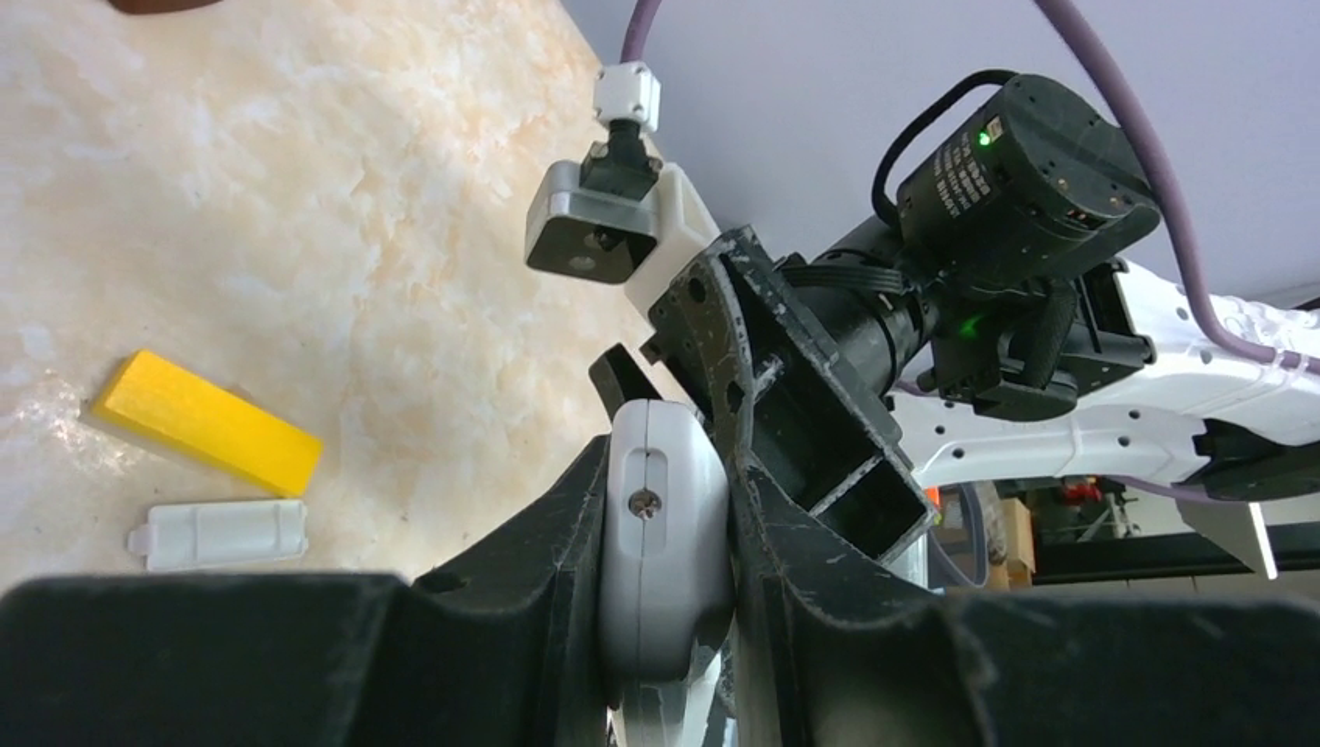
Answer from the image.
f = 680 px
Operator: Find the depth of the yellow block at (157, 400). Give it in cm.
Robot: 24.0
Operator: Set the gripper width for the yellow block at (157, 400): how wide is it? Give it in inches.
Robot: 1.0
